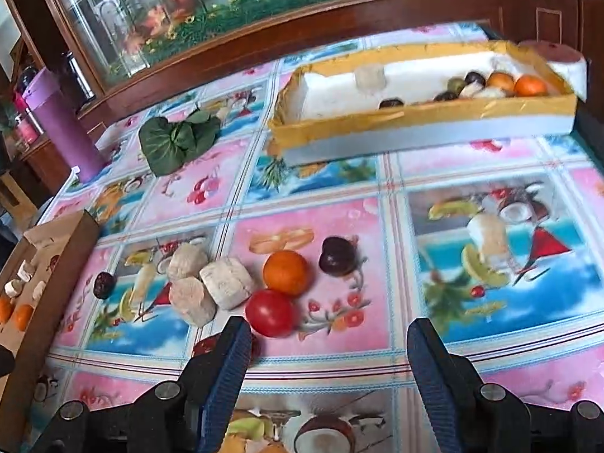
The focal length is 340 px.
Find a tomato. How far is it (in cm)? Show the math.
Location: (270, 313)
Endpoints: (246, 304), (298, 324)
Size in pixels = sqrt((298 - 246)^2 + (324 - 304)^2) = 56 px
Real size ≈ 3.4 cm
Distance from the camera = focal length * real size / size in pixels = 340 * 3.4 / 56 = 20.6 cm
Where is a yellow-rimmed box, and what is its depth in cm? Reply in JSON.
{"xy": [421, 127], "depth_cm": 27.8}
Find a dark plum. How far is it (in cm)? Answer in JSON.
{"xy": [337, 256], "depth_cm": 22.2}
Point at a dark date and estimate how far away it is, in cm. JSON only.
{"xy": [104, 285], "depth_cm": 28.0}
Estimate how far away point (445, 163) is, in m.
0.279
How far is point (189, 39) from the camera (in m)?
1.137
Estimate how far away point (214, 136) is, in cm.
42.2
